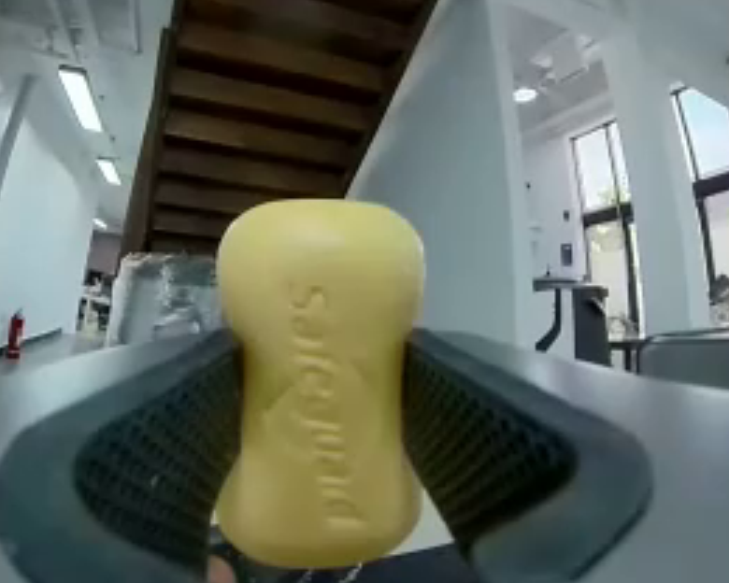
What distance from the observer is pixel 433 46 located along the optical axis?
1993 mm

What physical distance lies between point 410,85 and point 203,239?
5.690 ft

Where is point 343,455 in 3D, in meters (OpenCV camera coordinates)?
(-0.004, 0.038, 0.102)

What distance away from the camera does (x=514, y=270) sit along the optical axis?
1.58m

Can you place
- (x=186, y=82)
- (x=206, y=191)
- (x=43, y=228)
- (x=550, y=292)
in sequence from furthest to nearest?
(x=43, y=228) > (x=206, y=191) > (x=550, y=292) > (x=186, y=82)

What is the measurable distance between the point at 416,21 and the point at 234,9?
36.94 inches

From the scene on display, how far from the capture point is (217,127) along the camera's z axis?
2.17 meters

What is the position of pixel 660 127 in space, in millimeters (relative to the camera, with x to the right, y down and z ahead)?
(1480, -690, 1778)

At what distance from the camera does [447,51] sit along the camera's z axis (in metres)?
1.89

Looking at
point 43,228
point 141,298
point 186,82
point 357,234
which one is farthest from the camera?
point 43,228

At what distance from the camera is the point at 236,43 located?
1.76 meters

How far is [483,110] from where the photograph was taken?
1.67 meters

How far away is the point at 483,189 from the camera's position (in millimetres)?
1699

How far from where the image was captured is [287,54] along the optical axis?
1.88 meters

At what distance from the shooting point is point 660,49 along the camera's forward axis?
1895 millimetres

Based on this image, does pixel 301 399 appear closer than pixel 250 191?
Yes

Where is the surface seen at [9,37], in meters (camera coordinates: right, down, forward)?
(-2.269, -1.416, 1.800)

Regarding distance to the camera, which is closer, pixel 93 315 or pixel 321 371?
pixel 321 371

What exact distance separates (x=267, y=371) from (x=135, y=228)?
9.187 feet

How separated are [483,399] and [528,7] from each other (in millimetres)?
2269

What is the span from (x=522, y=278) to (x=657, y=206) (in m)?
0.91

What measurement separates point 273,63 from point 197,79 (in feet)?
1.41

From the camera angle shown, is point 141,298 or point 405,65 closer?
point 141,298
